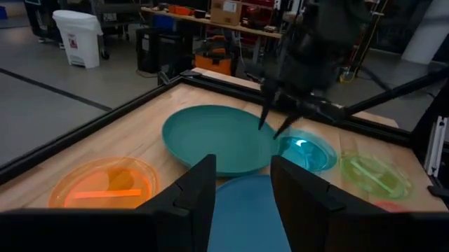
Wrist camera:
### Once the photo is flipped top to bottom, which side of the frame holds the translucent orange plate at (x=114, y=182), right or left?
Left

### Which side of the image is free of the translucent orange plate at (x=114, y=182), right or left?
Right

